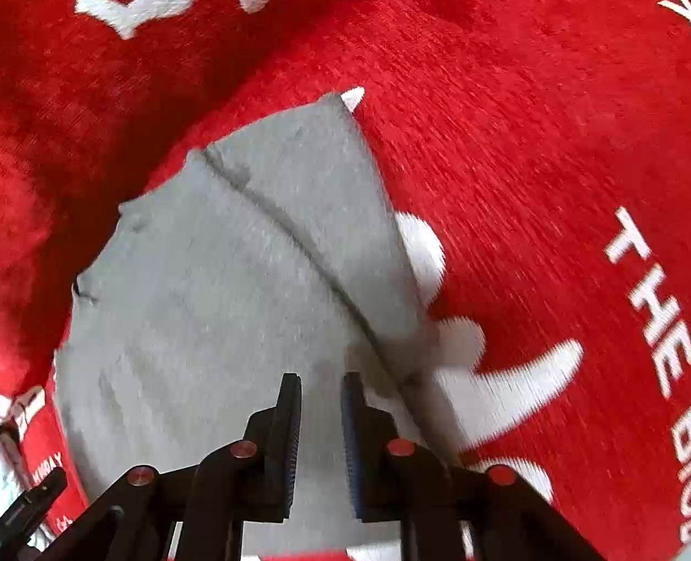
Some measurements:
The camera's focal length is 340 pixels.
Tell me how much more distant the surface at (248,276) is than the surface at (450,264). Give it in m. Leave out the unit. 0.034
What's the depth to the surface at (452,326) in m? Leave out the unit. 0.152
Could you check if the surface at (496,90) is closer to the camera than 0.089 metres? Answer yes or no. No
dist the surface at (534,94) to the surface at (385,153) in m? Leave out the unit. 0.094
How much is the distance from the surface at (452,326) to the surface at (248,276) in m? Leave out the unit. 0.115
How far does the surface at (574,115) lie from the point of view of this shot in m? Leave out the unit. 0.135
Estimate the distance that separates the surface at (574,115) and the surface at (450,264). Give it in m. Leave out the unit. 0.113
